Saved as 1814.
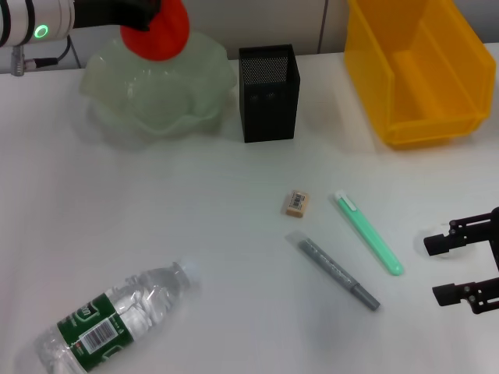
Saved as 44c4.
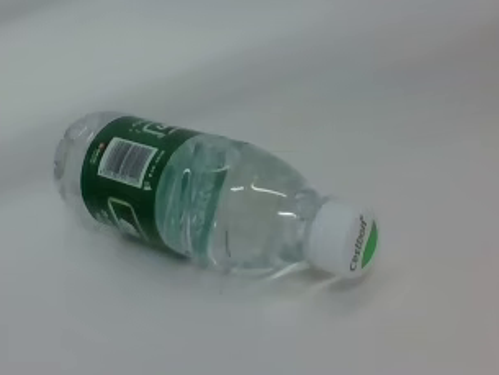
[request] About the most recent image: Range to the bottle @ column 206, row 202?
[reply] Roughly 0.456 metres.
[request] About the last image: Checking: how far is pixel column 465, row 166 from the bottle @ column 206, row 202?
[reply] Estimated: 0.141 metres.
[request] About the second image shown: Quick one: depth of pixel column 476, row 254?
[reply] 0.456 metres or so.
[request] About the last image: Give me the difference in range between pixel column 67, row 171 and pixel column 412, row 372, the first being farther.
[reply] Something like 0.101 metres.
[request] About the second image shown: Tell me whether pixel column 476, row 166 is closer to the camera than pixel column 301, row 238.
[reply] No.
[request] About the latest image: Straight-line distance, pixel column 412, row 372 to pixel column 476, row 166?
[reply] Approximately 0.142 metres.
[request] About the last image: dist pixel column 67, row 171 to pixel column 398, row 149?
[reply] Just about 0.176 metres.
